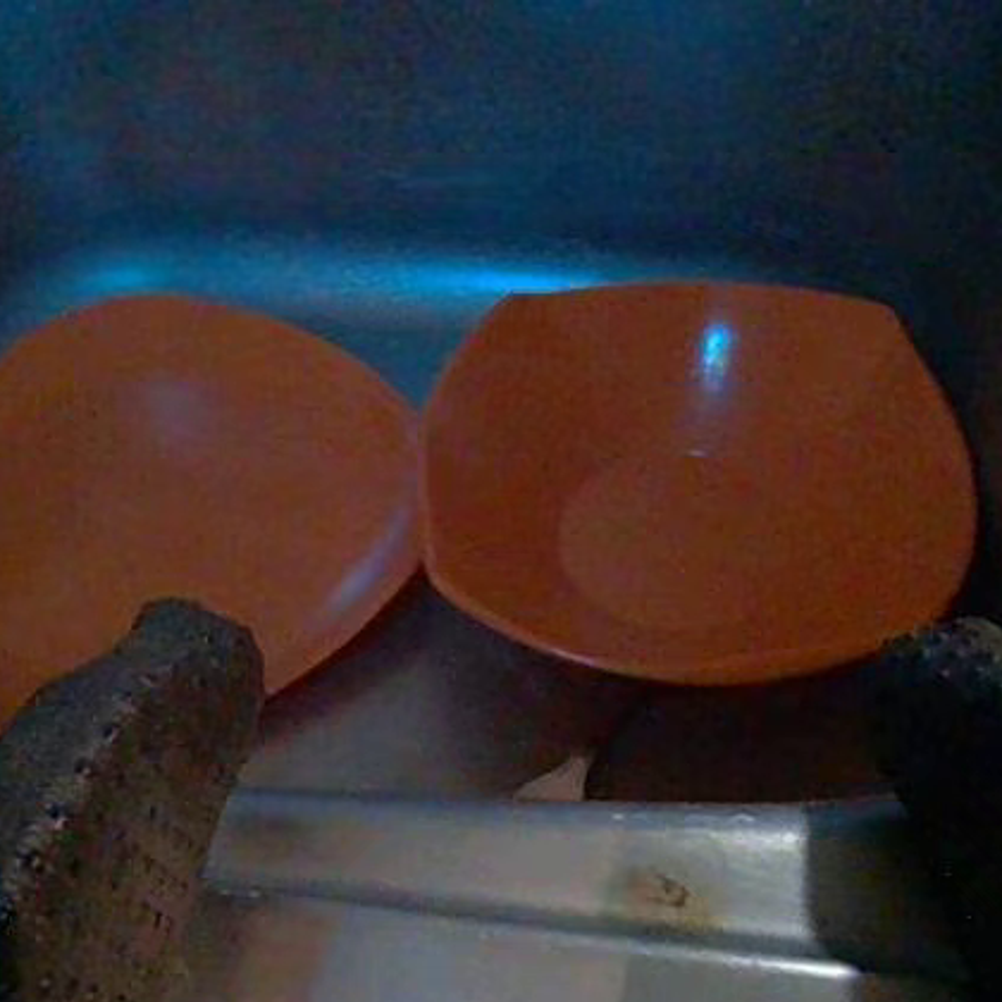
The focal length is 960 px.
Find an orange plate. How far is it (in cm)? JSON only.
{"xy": [693, 483], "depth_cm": 36.2}
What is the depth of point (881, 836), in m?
0.10
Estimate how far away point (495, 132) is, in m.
0.39
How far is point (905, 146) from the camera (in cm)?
32.9
